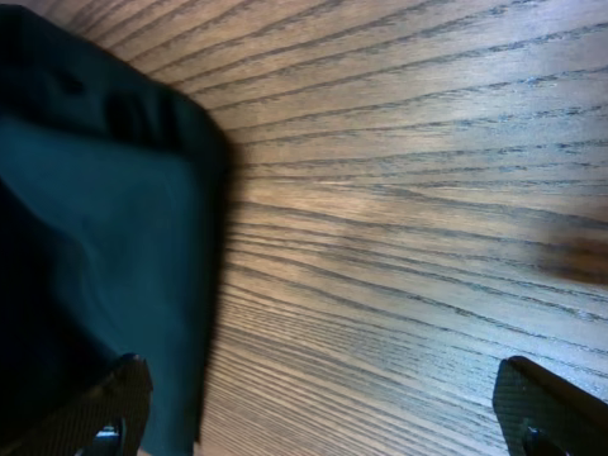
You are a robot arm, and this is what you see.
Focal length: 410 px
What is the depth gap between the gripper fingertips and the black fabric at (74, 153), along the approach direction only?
Estimated 0.105 metres.

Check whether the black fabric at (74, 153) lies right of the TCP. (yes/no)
no

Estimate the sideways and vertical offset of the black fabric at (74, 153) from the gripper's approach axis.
You'd move 0.111 metres to the left and 0.025 metres up.

